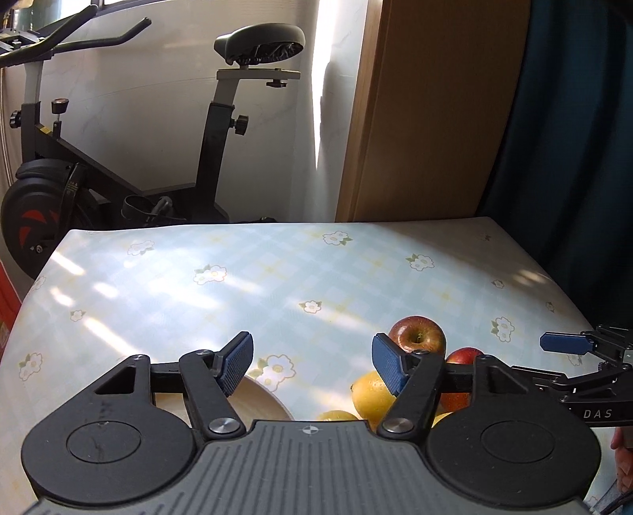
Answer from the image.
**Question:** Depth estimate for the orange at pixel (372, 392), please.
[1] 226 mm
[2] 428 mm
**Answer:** 1

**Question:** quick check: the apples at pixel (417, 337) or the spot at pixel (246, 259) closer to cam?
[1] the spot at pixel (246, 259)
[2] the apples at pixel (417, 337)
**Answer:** 2

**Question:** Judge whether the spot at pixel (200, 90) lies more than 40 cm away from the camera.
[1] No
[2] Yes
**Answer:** 2

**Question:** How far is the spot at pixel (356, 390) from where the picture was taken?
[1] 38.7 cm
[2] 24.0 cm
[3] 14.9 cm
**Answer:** 2

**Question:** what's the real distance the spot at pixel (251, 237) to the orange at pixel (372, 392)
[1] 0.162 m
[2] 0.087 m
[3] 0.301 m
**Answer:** 3

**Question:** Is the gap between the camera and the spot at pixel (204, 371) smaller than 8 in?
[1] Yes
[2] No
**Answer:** 1

